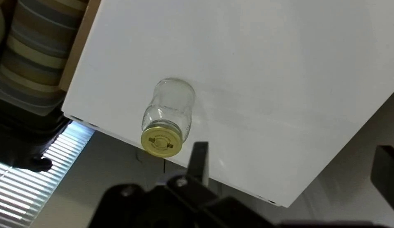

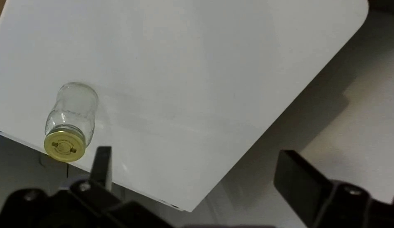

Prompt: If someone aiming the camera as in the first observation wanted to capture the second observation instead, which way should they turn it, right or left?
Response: right

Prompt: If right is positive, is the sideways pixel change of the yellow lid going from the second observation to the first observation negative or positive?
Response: positive

